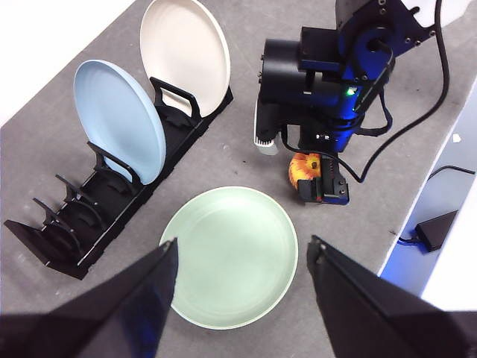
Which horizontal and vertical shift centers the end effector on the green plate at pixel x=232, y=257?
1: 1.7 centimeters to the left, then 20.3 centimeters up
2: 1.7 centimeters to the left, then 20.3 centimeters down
2
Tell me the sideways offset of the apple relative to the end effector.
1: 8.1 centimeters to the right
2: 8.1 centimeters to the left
1
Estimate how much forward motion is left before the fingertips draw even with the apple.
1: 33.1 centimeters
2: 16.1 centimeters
1
